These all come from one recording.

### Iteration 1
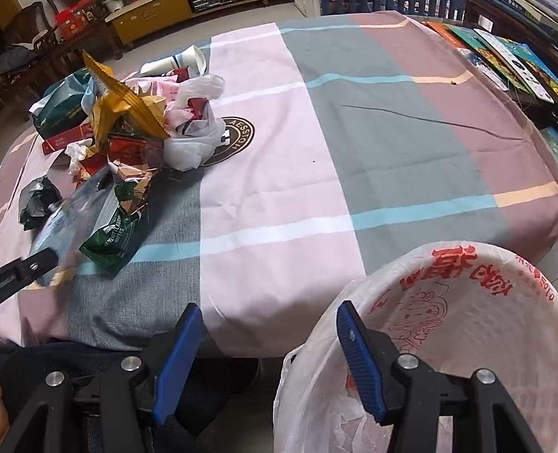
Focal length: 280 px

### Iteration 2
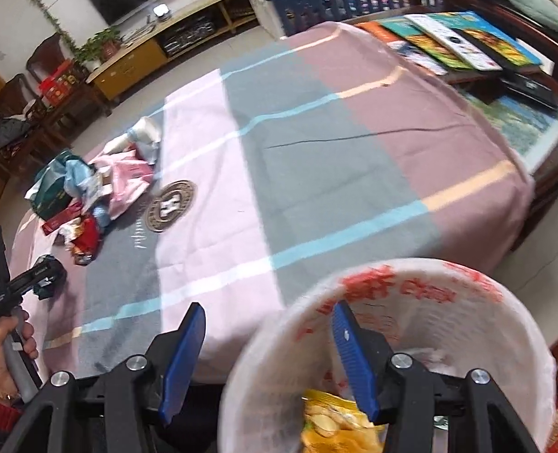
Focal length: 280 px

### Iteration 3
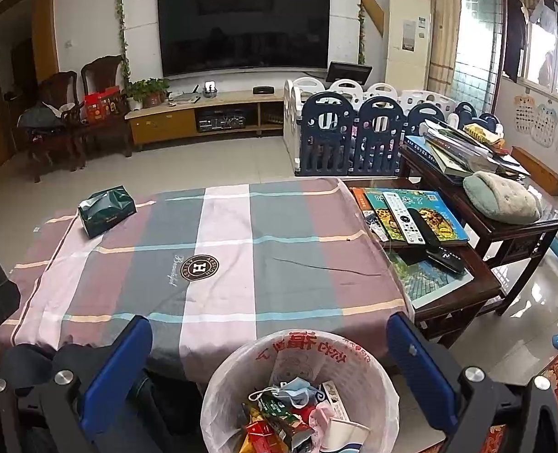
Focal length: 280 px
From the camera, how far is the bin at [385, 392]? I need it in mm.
347 mm
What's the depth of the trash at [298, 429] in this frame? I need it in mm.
345 mm
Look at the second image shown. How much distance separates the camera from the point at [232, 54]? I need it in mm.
1729 mm
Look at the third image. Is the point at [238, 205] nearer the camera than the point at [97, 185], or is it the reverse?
the point at [238, 205]
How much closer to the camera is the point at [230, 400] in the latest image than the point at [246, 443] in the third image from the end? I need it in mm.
84 mm
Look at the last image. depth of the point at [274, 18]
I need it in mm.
2219 mm
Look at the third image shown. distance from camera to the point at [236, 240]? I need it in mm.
648 mm
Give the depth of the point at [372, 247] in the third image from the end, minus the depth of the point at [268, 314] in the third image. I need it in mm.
-267 mm
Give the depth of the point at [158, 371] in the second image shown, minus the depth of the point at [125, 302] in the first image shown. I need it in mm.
-146 mm
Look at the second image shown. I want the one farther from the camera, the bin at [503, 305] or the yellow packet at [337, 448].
the yellow packet
